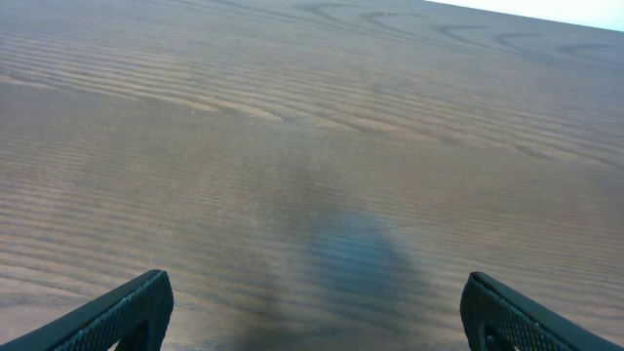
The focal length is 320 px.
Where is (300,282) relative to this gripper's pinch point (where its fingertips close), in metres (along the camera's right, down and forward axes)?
(-0.008, 0.037, 0.116)

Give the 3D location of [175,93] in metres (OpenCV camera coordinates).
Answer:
(-0.139, -0.083, 0.313)

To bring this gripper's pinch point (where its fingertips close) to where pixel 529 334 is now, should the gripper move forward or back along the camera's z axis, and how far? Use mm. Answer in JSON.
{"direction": "back", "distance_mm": 29}

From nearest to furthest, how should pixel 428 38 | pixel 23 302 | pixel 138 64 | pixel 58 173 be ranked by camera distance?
pixel 23 302 < pixel 58 173 < pixel 138 64 < pixel 428 38

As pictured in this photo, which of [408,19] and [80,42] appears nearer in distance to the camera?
[80,42]

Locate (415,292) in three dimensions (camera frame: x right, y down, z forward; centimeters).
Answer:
(6.9, 8.0, 21.6)

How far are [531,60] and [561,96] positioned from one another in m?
0.079

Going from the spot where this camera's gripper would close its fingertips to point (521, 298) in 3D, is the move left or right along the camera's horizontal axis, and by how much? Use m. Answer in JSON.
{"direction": "right", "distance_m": 0.050}

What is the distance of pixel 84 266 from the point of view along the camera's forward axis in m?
0.201

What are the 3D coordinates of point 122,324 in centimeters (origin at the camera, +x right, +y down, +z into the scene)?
(-4.5, 3.4, 7.3)

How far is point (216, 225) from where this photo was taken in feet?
0.753

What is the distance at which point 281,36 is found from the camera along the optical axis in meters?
0.402

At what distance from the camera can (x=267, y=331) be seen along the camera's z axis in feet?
0.624

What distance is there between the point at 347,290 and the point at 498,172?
19.1 centimetres

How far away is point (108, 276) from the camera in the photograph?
0.654 ft

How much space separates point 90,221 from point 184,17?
0.991ft

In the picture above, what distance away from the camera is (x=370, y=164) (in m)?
0.284

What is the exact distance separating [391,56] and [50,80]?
14.67 inches

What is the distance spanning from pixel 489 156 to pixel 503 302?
0.886 feet

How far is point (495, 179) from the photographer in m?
0.289

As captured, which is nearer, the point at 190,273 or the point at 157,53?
the point at 190,273

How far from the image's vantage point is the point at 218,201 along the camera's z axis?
24.2cm

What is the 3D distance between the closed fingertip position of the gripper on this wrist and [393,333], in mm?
131

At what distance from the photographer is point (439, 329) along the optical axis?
203 millimetres

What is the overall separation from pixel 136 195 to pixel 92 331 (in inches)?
7.74

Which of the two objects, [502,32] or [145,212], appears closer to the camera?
[145,212]

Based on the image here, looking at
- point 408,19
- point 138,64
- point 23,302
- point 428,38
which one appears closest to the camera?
point 23,302
